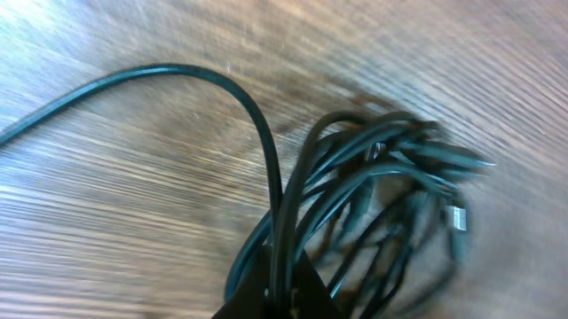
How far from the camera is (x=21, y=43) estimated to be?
8.5 cm

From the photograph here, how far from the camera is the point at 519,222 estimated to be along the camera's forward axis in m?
0.18

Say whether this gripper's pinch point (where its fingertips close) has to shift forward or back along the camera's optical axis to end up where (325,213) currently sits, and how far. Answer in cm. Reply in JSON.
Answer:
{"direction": "forward", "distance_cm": 2.8}

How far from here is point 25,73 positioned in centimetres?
8.7

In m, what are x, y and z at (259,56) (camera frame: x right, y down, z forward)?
(-0.009, -0.038, 0.105)

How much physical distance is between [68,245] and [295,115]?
10.2 cm

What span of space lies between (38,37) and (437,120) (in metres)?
0.16

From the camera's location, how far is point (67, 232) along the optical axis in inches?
4.26

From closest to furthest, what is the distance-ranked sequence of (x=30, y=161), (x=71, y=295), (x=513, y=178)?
(x=30, y=161), (x=71, y=295), (x=513, y=178)

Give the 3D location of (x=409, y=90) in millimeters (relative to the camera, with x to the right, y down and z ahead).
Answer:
(55, -31, 127)

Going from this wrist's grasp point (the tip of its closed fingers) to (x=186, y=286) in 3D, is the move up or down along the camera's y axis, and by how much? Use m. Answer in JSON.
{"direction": "down", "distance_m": 0.025}

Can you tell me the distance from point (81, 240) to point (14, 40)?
0.07 meters

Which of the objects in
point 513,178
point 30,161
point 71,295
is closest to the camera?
point 30,161

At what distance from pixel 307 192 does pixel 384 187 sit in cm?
4.2

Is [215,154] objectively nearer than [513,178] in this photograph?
Yes

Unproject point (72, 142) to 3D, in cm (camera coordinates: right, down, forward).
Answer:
(-7.3, -0.6, 9.8)

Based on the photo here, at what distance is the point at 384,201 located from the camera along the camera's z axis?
14.8 centimetres

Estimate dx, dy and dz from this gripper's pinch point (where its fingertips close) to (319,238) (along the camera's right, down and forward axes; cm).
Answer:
(1.8, 0.6, 4.9)

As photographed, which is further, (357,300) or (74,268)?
(357,300)

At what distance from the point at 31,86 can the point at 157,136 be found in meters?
0.04

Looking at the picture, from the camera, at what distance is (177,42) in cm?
9.6

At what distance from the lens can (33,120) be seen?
0.301ft

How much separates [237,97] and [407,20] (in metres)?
0.07

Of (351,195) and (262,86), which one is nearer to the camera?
(262,86)

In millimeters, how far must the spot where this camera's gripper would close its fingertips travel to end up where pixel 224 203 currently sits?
39

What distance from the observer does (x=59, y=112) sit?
9.3 cm

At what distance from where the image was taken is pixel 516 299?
0.22 m
